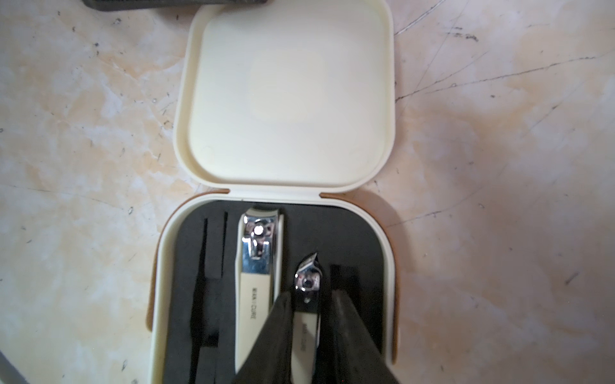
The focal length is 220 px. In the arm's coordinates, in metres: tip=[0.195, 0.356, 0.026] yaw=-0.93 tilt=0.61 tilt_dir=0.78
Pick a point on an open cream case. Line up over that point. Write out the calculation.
Open cream case: pixel (388, 266)
Going straight down, the gripper lands at: (309, 307)
Gap right in the image ≈ 0.038 m
Gap up in the image ≈ 0.018 m
Image right, in the arm's axes = (cos(yaw), sin(yaw)) = (cos(-0.93), sin(-0.93)) = (0.598, -0.802)
Image up, in the arm's axes = (-sin(yaw), cos(yaw)) = (0.802, 0.598)
Move = gap right × image right + gap up × image up = 0.038 × (0.598, -0.802) + 0.018 × (0.802, 0.598) = (0.037, -0.020) m
Goal = tip + move = (0.195, 0.356) + (0.037, -0.020) = (0.232, 0.336) m
Length of the move = √(0.037² + (-0.020)²) = 0.042 m
Lined up already (within 0.02 m)? 0.042 ≥ 0.02, so no
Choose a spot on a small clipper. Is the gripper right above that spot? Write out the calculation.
Small clipper: pixel (307, 280)
Going straight down, the gripper lands at: (309, 307)
Gap right in the image ≈ -0.001 m
Gap up in the image ≈ 0.012 m
Image right, in the arm's axes = (cos(yaw), sin(yaw)) = (cos(-0.93), sin(-0.93)) = (0.598, -0.802)
Image up, in the arm's axes = (-sin(yaw), cos(yaw)) = (0.802, 0.598)
Move = gap right × image right + gap up × image up = -0.001 × (0.598, -0.802) + 0.012 × (0.802, 0.598) = (0.009, 0.008) m
Goal = tip + move = (0.195, 0.356) + (0.009, 0.008) = (0.204, 0.364) m
Length of the move = √(0.009² + 0.008²) = 0.012 m
Lined up (within 0.02 m)? 0.012 < 0.02, so yes
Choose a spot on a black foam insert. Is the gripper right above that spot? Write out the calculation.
Black foam insert: pixel (349, 233)
Going straight down, the gripper lands at: (309, 307)
Gap right in the image ≈ 0.020 m
Gap up in the image ≈ 0.033 m
Image right, in the arm's axes = (cos(yaw), sin(yaw)) = (cos(-0.93), sin(-0.93)) = (0.598, -0.802)
Image up, in the arm's axes = (-sin(yaw), cos(yaw)) = (0.802, 0.598)
Move = gap right × image right + gap up × image up = 0.020 × (0.598, -0.802) + 0.033 × (0.802, 0.598) = (0.038, 0.004) m
Goal = tip + move = (0.195, 0.356) + (0.038, 0.004) = (0.233, 0.360) m
Length of the move = √(0.038² + 0.004²) = 0.038 m
Lined up (within 0.02 m)? 0.038 ≥ 0.02, so no
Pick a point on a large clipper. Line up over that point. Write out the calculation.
Large clipper: pixel (258, 266)
Going straight down, the gripper lands at: (309, 307)
Gap right in the image ≈ -0.025 m
Gap up in the image ≈ 0.017 m
Image right, in the arm's axes = (cos(yaw), sin(yaw)) = (cos(-0.93), sin(-0.93)) = (0.598, -0.802)
Image up, in the arm's axes = (-sin(yaw), cos(yaw)) = (0.802, 0.598)
Move = gap right × image right + gap up × image up = -0.025 × (0.598, -0.802) + 0.017 × (0.802, 0.598) = (-0.001, 0.030) m
Goal = tip + move = (0.195, 0.356) + (-0.001, 0.030) = (0.194, 0.386) m
Length of the move = √((-0.001)² + 0.030²) = 0.030 m
Lined up already (within 0.02 m)? 0.030 ≥ 0.02, so no
